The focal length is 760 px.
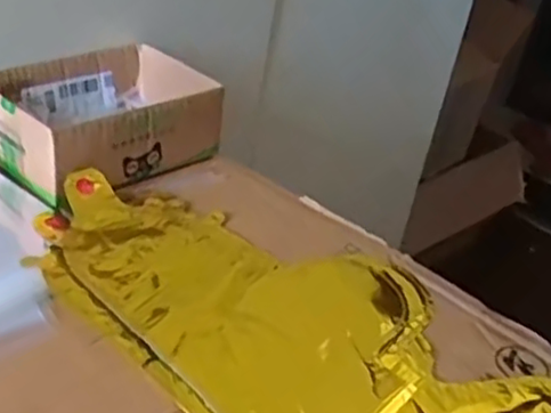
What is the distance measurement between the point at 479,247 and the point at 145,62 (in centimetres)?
143.7

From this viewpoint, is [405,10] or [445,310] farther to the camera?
[405,10]

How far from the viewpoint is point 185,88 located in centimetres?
72.5

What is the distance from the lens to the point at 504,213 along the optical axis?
1974 mm

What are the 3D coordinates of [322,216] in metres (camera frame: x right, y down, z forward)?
(0.041, 0.008, 0.661)

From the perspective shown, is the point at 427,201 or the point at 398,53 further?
the point at 427,201

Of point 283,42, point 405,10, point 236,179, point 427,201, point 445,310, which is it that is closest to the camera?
point 445,310

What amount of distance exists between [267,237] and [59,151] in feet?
0.601

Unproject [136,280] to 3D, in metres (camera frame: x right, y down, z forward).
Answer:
(-0.099, 0.052, 0.538)

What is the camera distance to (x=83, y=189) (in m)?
0.600

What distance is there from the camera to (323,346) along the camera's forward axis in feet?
1.686

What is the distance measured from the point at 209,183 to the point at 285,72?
909 mm

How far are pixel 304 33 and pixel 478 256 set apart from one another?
0.853 metres

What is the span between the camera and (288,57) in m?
1.527

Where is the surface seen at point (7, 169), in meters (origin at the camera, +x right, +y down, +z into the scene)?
(-0.228, -0.031, 0.639)

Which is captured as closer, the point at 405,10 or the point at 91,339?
the point at 91,339

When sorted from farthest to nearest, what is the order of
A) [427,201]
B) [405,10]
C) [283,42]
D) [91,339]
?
1. [427,201]
2. [283,42]
3. [405,10]
4. [91,339]

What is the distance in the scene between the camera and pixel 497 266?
2016 millimetres

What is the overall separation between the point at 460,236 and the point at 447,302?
1461 millimetres

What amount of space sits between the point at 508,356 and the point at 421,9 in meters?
0.914

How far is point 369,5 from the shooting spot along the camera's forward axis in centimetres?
139.3

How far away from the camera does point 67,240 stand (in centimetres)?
57.4

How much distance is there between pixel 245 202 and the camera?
0.666 metres
